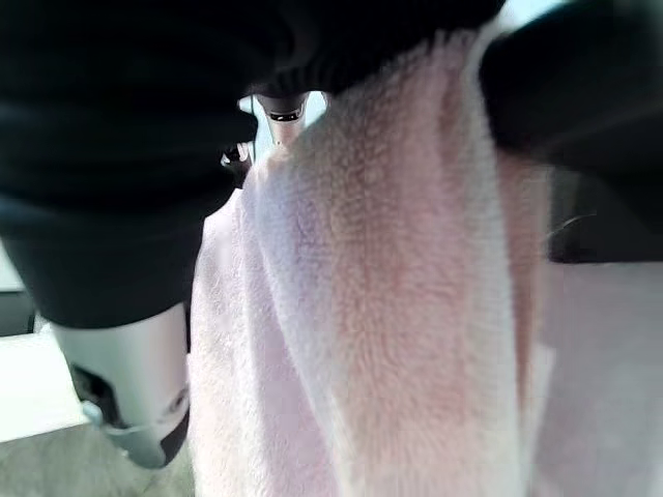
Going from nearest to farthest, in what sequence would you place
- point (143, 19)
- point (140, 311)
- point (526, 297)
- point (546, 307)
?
point (143, 19) < point (140, 311) < point (526, 297) < point (546, 307)

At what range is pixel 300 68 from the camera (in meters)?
0.096

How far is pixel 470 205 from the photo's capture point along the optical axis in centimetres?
10.5

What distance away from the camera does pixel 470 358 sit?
0.387 ft

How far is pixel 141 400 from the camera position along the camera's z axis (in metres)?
0.087

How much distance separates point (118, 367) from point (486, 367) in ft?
0.383

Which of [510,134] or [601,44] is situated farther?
[510,134]

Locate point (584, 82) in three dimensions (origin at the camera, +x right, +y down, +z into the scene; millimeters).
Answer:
(59, -40, 71)

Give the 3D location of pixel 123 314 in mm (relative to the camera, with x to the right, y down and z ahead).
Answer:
(-45, 12, 77)

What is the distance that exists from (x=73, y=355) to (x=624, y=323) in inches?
7.63

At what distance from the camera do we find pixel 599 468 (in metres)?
0.142

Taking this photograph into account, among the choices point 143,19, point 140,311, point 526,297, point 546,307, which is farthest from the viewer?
point 546,307

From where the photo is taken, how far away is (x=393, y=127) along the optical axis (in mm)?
109

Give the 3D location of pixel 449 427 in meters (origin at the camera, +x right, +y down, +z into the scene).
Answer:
(0.050, 0.061, 0.122)

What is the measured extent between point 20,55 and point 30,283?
1.78 inches

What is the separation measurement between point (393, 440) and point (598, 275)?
4.29 inches

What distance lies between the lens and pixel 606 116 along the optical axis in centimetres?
7.3

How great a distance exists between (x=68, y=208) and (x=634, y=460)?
21.8cm

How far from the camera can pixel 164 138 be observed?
0.062 metres

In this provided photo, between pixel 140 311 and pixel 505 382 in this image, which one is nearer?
pixel 140 311

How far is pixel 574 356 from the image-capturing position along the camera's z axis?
0.143 meters

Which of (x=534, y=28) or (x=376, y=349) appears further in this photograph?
(x=376, y=349)

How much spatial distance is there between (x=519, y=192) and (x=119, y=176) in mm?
108
